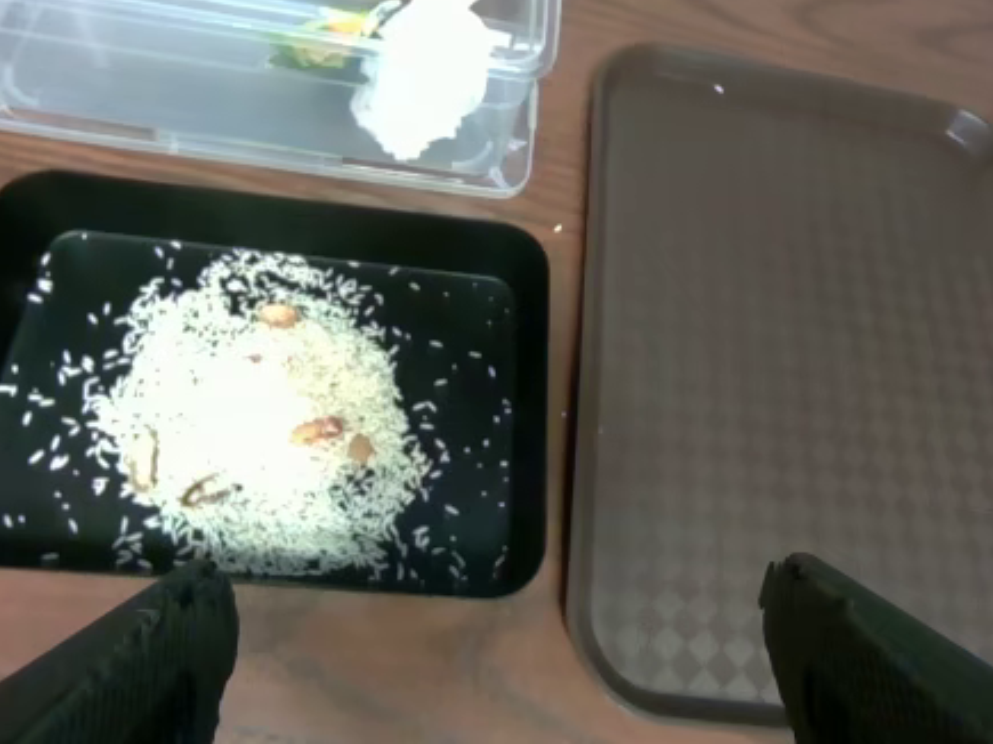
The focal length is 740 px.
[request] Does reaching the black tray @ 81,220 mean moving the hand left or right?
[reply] left
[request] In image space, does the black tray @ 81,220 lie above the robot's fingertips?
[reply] yes
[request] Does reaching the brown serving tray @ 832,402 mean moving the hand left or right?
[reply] right
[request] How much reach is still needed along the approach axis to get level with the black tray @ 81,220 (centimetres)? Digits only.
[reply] 30.0
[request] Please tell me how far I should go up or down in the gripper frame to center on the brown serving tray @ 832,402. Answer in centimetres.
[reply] 14.5 down
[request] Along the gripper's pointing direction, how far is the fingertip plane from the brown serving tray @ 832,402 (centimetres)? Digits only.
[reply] 28.6
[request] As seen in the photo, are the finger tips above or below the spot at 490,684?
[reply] above
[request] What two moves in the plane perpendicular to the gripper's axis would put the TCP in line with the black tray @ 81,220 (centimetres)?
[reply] 21.5 left / 4.3 down
